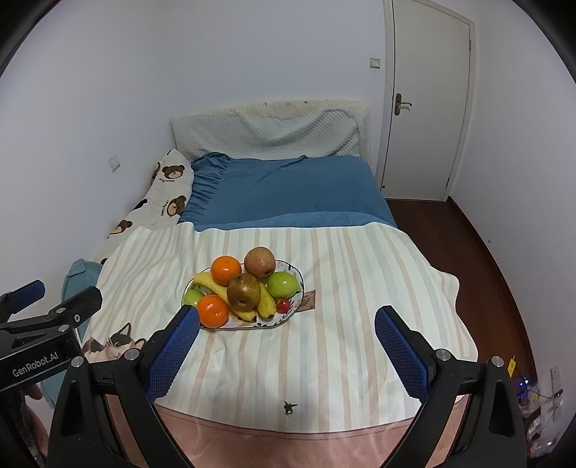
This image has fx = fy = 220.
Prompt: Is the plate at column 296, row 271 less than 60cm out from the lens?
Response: yes

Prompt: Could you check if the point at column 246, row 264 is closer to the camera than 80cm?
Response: yes

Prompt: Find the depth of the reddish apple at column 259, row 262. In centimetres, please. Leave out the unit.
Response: 42.9

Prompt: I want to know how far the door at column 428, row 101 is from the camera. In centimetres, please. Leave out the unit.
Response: 126.1

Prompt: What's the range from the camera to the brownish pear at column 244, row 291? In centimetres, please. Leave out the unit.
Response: 37.3

